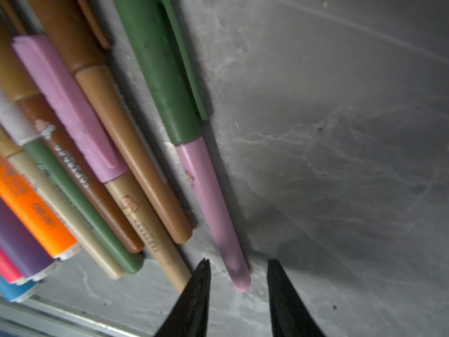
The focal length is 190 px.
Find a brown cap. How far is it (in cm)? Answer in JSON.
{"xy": [59, 13], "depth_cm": 6.5}
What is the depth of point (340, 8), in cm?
6.1
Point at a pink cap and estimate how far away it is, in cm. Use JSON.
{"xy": [35, 48], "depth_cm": 6.8}
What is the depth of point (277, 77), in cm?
7.0
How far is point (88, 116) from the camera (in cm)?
7.6
